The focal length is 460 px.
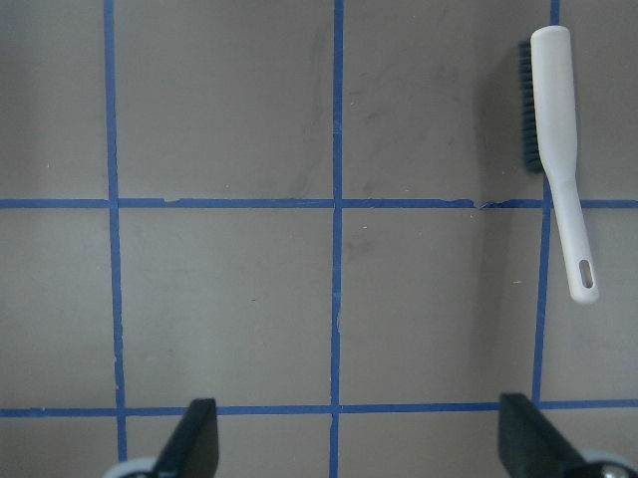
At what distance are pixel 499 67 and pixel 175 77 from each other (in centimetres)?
35.3

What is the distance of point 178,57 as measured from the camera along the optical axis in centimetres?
49.1

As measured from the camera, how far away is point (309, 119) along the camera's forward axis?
0.51 meters

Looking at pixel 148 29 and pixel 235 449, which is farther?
pixel 235 449

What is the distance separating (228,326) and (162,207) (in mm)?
152

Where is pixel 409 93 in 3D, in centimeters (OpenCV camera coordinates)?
(9.2, -15.7, 50.6)

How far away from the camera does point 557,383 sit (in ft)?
1.80

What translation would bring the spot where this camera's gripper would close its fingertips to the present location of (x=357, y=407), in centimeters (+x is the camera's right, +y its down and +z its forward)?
(2.7, 14.2, 38.1)

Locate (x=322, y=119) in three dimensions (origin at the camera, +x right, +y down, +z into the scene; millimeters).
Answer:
(-3, -127, 505)

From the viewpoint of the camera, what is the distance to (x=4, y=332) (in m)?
0.51

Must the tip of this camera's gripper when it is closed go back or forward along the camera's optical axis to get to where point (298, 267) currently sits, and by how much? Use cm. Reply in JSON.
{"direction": "forward", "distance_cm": 36.2}

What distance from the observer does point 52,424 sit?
52.8 centimetres

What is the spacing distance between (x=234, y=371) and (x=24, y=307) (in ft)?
0.80

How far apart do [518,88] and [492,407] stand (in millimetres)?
371

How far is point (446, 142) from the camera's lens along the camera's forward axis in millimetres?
514

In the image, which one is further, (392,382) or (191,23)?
(392,382)

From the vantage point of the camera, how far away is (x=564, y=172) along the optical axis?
46.6 centimetres

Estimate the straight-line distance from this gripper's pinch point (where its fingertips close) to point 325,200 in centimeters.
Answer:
36.9

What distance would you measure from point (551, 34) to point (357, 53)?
0.641ft

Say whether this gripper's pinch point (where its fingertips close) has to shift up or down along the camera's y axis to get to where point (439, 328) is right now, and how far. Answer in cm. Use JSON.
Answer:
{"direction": "down", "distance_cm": 4.7}

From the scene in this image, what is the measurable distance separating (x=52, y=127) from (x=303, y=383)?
0.40m

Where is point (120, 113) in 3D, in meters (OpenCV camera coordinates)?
(-0.220, -0.132, 0.494)

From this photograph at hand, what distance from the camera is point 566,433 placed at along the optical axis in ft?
1.82

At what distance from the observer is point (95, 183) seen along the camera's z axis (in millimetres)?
501
